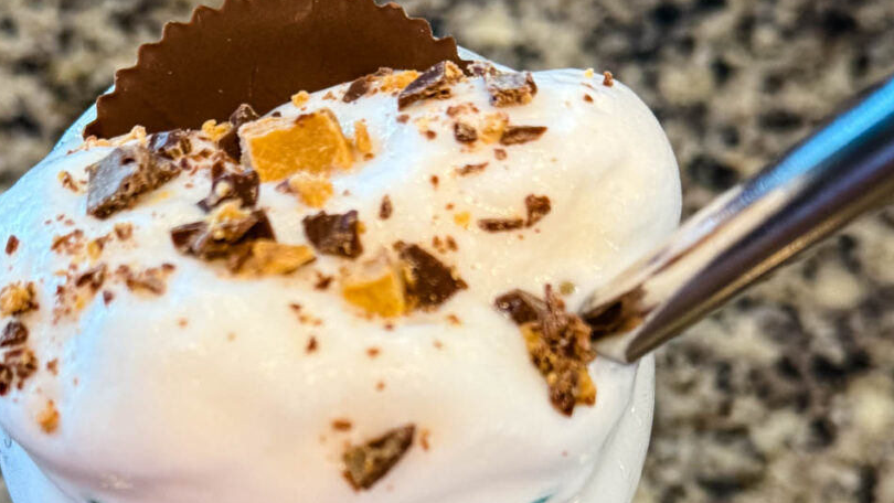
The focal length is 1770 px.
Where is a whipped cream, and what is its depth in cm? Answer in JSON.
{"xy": [301, 352], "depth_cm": 20.1}
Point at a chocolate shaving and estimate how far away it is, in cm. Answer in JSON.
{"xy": [554, 344], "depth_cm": 20.9}
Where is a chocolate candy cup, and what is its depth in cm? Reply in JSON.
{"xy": [263, 56], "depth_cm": 25.4}
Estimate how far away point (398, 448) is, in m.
0.201
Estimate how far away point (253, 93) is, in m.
0.255
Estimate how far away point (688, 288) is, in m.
0.202
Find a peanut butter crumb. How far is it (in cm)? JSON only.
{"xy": [297, 146], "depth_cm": 22.2}
